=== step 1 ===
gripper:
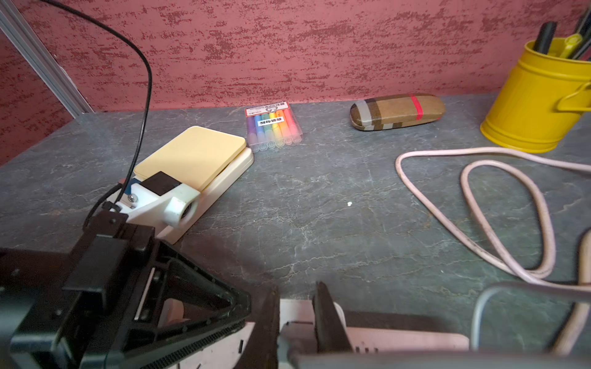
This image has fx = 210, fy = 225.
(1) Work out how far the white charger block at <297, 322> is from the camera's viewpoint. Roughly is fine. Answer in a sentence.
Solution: The distance from the camera to the white charger block at <297, 322> is 3 inches.
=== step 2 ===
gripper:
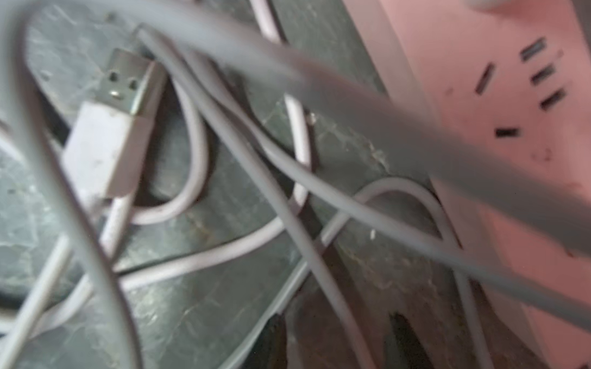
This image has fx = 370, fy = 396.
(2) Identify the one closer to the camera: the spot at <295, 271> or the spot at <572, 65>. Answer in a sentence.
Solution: From the camera's viewpoint, the closer of the spot at <295, 271> and the spot at <572, 65> is the spot at <572, 65>.
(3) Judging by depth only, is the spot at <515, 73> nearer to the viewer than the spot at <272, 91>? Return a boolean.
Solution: true
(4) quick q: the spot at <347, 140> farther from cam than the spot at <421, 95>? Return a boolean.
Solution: true
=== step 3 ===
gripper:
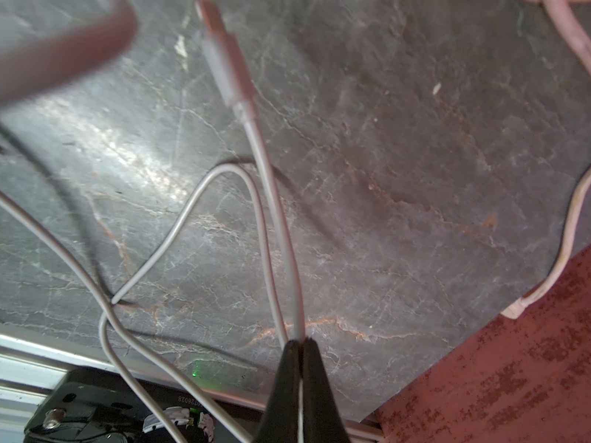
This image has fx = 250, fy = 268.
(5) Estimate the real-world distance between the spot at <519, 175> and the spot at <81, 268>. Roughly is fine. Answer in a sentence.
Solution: The spot at <519, 175> and the spot at <81, 268> sit about 12 inches from each other.
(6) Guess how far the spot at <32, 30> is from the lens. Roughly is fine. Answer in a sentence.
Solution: Relative to the camera, the spot at <32, 30> sits at a depth of 4 inches.
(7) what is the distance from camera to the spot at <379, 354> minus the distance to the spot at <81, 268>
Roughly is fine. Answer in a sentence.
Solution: The spot at <379, 354> sits deeper in the scene than the spot at <81, 268>, by 5 inches.
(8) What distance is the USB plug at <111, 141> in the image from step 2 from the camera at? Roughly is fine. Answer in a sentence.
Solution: The USB plug at <111, 141> in the image from step 2 is at a depth of 3 inches.
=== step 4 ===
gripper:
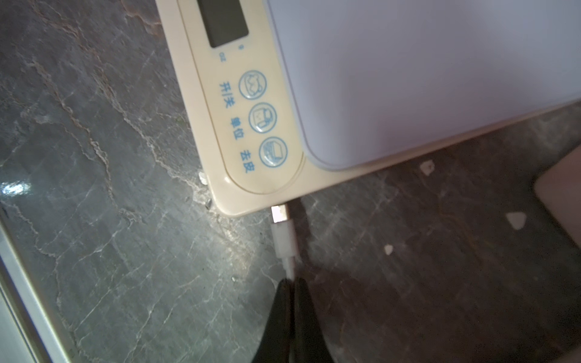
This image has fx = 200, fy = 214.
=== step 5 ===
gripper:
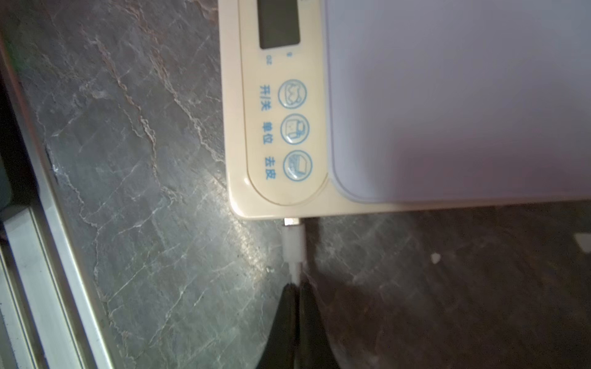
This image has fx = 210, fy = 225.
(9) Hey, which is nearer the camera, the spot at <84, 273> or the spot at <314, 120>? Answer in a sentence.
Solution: Between the spot at <314, 120> and the spot at <84, 273>, the nearer to the camera turns out to be the spot at <314, 120>.
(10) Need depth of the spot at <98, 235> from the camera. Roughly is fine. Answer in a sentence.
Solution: The z-distance from the camera to the spot at <98, 235> is 5 inches.
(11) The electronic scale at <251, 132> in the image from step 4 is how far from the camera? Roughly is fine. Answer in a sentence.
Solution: The electronic scale at <251, 132> in the image from step 4 is at a depth of 4 inches.
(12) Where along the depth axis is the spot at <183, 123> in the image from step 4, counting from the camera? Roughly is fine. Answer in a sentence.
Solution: Seen from the camera, the spot at <183, 123> in the image from step 4 lies at a depth of 4 inches.
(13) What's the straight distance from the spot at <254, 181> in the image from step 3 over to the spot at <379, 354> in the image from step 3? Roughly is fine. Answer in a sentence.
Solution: The spot at <254, 181> in the image from step 3 and the spot at <379, 354> in the image from step 3 sit about 9 inches from each other.
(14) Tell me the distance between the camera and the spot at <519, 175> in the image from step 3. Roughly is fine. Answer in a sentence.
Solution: The range from the camera to the spot at <519, 175> in the image from step 3 is 8 inches.
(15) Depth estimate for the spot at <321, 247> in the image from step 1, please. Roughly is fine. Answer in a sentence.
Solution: In camera coordinates, the spot at <321, 247> in the image from step 1 has a depth of 9 inches.
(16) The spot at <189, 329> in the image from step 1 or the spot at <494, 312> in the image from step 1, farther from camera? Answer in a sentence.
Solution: Depth comparison of the spot at <189, 329> in the image from step 1 and the spot at <494, 312> in the image from step 1: the farther is the spot at <494, 312> in the image from step 1.
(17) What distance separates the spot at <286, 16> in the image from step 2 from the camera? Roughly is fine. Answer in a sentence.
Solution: The depth at the spot at <286, 16> in the image from step 2 is 4 inches.
